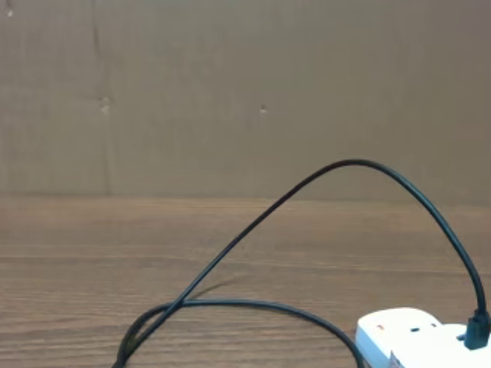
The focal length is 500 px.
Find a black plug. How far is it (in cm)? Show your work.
Location: (479, 323)
Opposite edges: (473, 348), (483, 312)
Span in pixels = √((483 − 473)² + (348 − 312)²) = 37 px
True span ≈ 2.3 cm
Depth = focal length × true span ÷ span in pixels = 500 × 2.3 ÷ 37 = 31.1 cm
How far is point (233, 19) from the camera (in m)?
0.548
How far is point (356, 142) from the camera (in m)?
0.602
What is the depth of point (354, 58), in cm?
56.1
